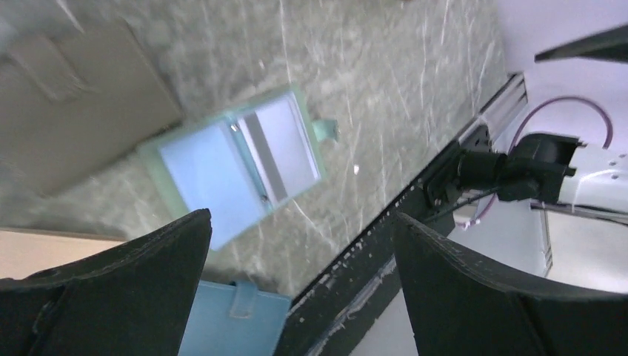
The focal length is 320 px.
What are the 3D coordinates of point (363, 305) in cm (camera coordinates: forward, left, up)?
(40.5, -6.5, -15.9)

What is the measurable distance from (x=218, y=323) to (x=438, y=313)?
0.225 m

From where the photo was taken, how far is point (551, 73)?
604 millimetres

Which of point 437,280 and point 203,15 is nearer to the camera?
point 437,280

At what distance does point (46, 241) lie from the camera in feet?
0.629

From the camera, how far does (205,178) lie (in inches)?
10.24

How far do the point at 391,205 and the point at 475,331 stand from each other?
36.5 centimetres

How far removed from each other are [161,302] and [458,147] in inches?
19.71

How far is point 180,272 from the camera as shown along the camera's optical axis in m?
0.116

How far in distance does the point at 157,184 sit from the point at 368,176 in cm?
24.0

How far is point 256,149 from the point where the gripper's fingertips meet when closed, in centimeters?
15.1

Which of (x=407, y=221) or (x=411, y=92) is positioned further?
(x=411, y=92)

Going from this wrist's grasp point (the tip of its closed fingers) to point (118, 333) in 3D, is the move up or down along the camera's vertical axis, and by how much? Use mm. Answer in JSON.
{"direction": "down", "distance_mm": 21}

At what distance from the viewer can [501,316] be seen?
2.49 inches

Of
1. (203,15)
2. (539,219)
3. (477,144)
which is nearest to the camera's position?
(203,15)

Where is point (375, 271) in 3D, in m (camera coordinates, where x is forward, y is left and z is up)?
(0.419, -0.081, -0.119)

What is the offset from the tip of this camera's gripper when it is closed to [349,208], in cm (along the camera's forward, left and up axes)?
(23.0, -4.9, -1.7)

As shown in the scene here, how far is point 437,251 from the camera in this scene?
0.096m

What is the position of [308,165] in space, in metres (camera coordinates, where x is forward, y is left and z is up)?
(0.323, 0.005, 0.015)

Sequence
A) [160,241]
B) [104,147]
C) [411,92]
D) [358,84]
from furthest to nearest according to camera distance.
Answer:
[411,92] > [358,84] > [104,147] > [160,241]

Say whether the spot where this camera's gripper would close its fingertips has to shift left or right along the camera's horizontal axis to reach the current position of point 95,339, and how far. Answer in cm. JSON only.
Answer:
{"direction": "left", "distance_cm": 4.3}

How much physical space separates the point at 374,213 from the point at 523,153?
213mm

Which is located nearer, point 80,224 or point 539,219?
point 80,224

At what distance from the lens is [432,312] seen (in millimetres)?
99

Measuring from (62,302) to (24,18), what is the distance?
0.727ft

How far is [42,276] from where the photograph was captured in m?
0.075

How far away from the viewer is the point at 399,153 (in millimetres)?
427
